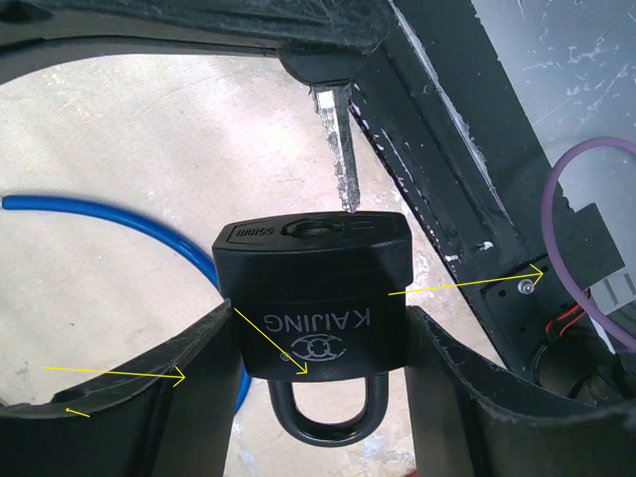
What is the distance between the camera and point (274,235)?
12.4 cm
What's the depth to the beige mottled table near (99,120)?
33.9 cm
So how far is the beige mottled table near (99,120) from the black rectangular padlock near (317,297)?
29.7 cm
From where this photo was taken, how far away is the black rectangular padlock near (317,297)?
11.9 cm
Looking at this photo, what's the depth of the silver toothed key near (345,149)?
11.7 cm
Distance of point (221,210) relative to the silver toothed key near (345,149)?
25.2 cm
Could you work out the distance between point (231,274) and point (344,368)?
4.4 cm
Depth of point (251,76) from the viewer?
32.6 cm
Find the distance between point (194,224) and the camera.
35.8 cm
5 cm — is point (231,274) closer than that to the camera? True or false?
false
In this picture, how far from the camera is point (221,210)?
35.4 cm
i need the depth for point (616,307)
35.4 cm
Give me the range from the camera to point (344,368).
12.8 cm
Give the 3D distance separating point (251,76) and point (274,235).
23.9 cm
